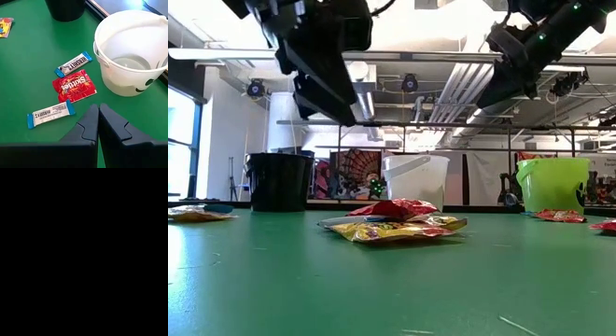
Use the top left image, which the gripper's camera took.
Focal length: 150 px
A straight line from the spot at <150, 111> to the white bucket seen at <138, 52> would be 14cm long.
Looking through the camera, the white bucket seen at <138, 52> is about 35cm away.
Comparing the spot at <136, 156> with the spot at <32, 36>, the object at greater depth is the spot at <32, 36>.
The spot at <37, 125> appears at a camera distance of 30cm.
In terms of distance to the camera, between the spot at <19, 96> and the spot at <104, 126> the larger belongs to the spot at <19, 96>.
